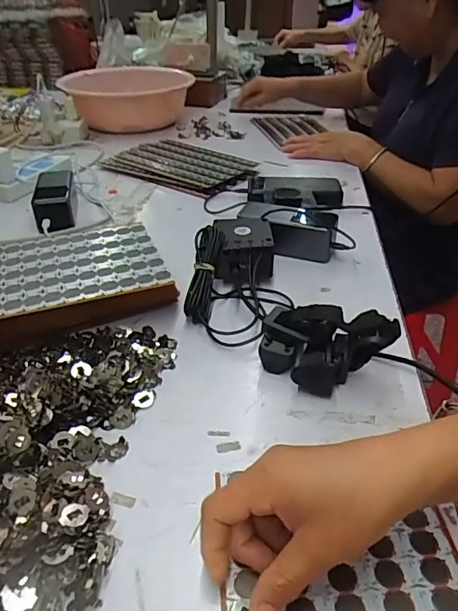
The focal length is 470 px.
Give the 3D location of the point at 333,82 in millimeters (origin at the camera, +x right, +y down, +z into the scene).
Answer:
(257, -548, 1148)

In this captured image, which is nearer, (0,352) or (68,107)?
(0,352)

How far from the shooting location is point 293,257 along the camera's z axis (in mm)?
626

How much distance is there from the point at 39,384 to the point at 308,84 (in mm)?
1029

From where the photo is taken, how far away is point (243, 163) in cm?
89.6

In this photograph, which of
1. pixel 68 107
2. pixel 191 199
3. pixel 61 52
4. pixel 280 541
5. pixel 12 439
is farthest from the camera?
pixel 61 52

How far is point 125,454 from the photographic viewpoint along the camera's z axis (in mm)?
377

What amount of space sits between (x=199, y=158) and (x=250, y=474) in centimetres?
75.1

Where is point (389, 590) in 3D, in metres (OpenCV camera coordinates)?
(0.100, 0.177, 0.292)

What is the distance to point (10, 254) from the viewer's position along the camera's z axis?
52.6cm

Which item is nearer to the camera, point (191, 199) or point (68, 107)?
point (191, 199)

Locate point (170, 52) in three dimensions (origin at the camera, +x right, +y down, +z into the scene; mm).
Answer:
(-196, -841, 1557)

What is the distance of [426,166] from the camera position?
2.857 ft

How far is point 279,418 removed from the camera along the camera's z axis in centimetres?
40.7

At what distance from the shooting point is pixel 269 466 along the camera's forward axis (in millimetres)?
288

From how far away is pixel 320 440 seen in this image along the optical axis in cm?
39.1

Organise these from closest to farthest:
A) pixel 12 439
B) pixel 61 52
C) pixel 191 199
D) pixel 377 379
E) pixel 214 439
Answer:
pixel 12 439
pixel 214 439
pixel 377 379
pixel 191 199
pixel 61 52

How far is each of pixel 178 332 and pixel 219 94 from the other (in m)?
1.14

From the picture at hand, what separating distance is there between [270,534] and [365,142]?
2.620 ft

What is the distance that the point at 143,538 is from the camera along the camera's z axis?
32.3 cm

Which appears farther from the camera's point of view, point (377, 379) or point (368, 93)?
point (368, 93)

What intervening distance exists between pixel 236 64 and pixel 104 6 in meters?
0.51

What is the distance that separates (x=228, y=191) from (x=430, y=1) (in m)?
0.46
